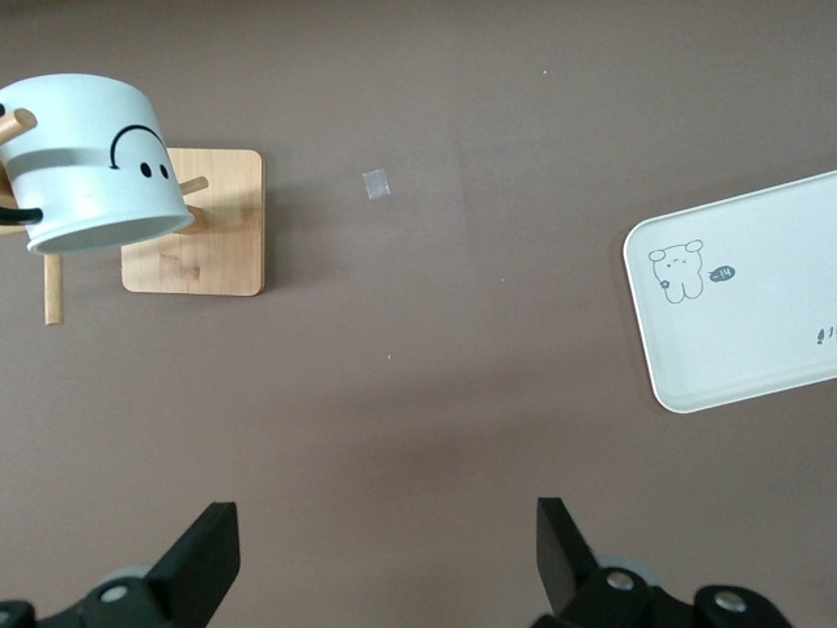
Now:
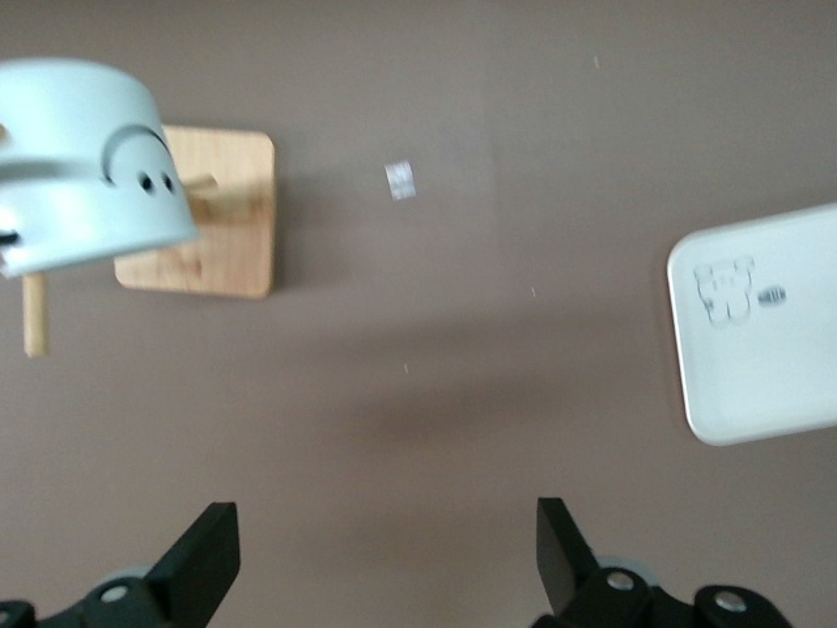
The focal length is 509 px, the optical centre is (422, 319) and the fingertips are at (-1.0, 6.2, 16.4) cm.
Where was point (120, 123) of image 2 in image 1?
[126, 124]
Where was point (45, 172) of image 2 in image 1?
[63, 159]
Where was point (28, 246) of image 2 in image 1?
[47, 221]
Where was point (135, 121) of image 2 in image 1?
[138, 122]
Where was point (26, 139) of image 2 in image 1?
[49, 131]
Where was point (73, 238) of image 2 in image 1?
[84, 213]
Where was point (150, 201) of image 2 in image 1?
[149, 184]
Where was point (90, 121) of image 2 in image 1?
[101, 120]
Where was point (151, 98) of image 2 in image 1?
[150, 106]
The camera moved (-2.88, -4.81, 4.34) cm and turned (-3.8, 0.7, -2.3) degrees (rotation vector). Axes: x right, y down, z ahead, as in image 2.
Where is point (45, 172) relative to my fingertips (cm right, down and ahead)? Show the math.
Same point in image 1: (63, 159)
Lens distortion: small
With the camera's turn undone = (63, 159) rotated by (3.8, -0.7, 2.3) degrees = (52, 104)
Disparity in y = 104 - 172 = -68 px
Pixels from centre = 104 - 319 = -215 px
Depth = (focal length * move down - pixels from centre * move ahead) / disparity = (509 * (-4.81) - (-215) * 4.34) / (-68) = (-2448.29 - (-933.1)) / (-68) = -1515.19 / (-68) = 22.3 cm
Right of the camera: about -16.7 cm
Down from the camera: about -6.6 cm
From the fingertips = (right, down, depth) - fingertips = (-16.7, -6.6, 22.3) - (-1.0, 6.2, 16.4) = (-15.7, -12.8, 5.9) cm
Between the fingers? no
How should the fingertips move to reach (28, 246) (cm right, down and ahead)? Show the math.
Same point in image 1: (47, 221)
Lens distortion: small
With the camera's turn undone = (47, 221) rotated by (3.8, -0.7, 2.3) degrees = (36, 169)
Disparity in y = 169 - 246 = -77 px
Pixels from centre = 169 - 319 = -150 px
Depth = (focal length * move down - pixels from centre * move ahead) / disparity = (509 * (-4.81) - (-150) * 4.34) / (-77) = (-2448.29 - (-651)) / (-77) = -1797.29 / (-77) = 23.3 cm
Right of the camera: about -18.3 cm
Down from the camera: about -3.4 cm
From the fingertips = (right, down, depth) - fingertips = (-18.3, -3.4, 23.3) - (-1.0, 6.2, 16.4) = (-17.3, -9.6, 6.9) cm
Between the fingers? no
